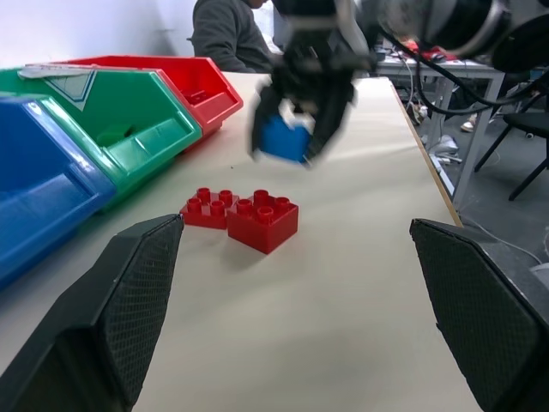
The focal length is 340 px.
What distance is point (x=469, y=287) from the camera at? [cm] Format: JSON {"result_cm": 7.2}
Looking at this photo, what's the depth of point (x=232, y=39)? [cm] Format: JSON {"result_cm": 116.5}
Next: depth of point (x=407, y=33) minus depth of point (x=147, y=293). [cm] Format: JSON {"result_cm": 20.6}
Is point (x=479, y=281) farther from the camera than point (x=539, y=25), or is it the other way around? Format: JSON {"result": "point (x=539, y=25)"}
Tell me the distance between the camera and point (x=268, y=281). [cm] Format: JSON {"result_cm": 18.1}
